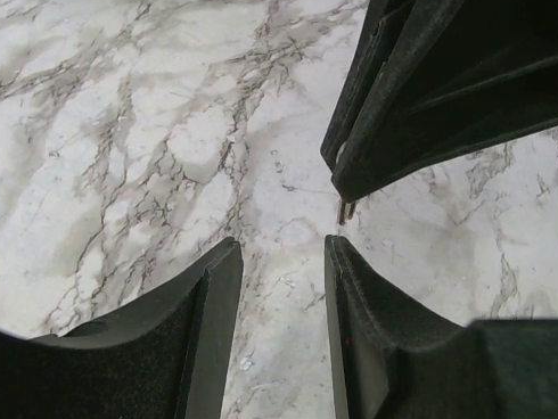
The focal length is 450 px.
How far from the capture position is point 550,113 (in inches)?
5.22

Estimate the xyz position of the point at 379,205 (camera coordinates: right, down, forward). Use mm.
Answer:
(77, -3, 339)

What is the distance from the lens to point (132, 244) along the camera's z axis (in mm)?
306

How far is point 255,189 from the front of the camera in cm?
33.8

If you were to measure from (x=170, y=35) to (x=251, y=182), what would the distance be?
191 mm

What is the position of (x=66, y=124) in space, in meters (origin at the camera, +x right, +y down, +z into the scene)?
(-0.167, -0.067, 0.358)

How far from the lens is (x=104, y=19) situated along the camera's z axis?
434 millimetres

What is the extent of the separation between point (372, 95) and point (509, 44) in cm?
4.3

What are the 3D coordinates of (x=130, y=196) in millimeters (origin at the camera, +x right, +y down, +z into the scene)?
(-106, -10, 326)

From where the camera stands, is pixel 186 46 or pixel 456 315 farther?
pixel 186 46

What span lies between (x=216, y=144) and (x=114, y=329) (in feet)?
0.96

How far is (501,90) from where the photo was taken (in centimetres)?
13.9

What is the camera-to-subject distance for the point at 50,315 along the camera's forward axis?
0.28m

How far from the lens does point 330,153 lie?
0.16 metres

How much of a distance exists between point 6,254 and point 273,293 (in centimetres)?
17.3

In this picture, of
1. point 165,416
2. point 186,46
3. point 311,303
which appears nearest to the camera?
point 165,416

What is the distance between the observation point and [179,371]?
0.08 m

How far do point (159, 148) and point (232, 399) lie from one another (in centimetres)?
19.3

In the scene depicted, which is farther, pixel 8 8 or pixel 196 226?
pixel 8 8

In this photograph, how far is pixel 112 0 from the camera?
0.45 meters

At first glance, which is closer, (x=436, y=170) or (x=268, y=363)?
(x=268, y=363)

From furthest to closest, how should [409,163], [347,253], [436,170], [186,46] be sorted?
[186,46] → [436,170] → [409,163] → [347,253]

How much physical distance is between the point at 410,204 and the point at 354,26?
0.23 metres
